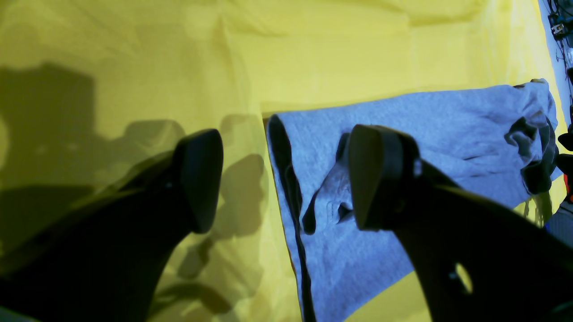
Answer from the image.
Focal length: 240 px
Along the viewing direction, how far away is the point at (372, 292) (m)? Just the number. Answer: 0.230
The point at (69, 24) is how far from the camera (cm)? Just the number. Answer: 14.3
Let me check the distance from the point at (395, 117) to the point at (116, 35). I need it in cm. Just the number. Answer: 25.6
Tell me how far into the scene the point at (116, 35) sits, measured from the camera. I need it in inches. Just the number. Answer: 6.0
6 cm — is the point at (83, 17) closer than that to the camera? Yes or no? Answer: No
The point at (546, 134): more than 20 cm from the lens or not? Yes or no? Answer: Yes
